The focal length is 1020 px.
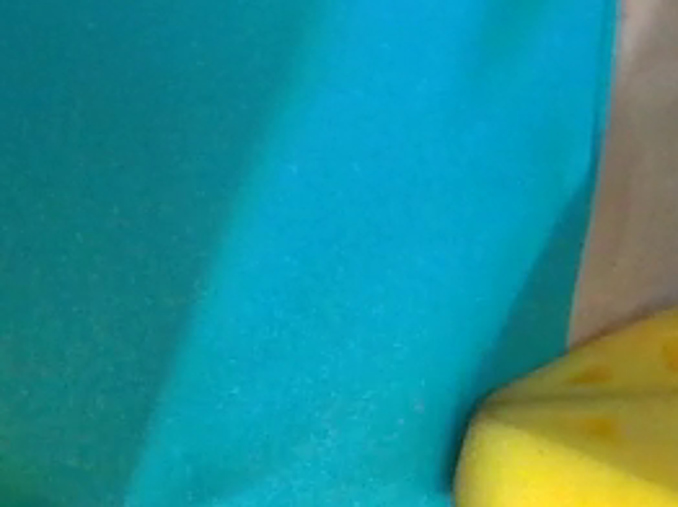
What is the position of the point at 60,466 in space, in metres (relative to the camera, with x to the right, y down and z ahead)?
(-0.024, 0.019, 0.088)

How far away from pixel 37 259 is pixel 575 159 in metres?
0.066

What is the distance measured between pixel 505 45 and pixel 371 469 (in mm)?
48

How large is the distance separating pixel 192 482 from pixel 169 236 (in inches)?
1.05

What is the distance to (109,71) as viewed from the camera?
7.7 centimetres

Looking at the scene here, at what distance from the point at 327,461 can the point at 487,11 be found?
0.049 m

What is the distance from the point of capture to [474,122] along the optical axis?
106 millimetres

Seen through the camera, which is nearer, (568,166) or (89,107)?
(89,107)

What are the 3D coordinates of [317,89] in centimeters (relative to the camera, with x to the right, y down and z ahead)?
(-0.2, -1.5, 9.1)

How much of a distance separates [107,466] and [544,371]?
0.059 meters

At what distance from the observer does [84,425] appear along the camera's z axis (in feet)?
0.287

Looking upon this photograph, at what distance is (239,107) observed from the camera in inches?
3.40

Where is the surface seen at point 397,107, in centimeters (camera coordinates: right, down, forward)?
(0.5, -1.4, 9.9)

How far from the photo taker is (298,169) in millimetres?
93

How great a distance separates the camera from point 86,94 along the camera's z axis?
0.076m

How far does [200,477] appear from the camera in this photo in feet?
0.325

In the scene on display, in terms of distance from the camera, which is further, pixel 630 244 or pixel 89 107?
pixel 630 244

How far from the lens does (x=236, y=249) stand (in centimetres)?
9.2

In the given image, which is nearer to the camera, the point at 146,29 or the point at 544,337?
the point at 146,29

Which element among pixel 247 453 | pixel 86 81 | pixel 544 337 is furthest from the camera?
pixel 544 337

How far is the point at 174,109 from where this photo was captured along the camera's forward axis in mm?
82

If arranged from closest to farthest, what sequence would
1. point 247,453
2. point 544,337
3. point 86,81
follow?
point 86,81 < point 247,453 < point 544,337

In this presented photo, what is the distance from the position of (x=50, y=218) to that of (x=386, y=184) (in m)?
0.036
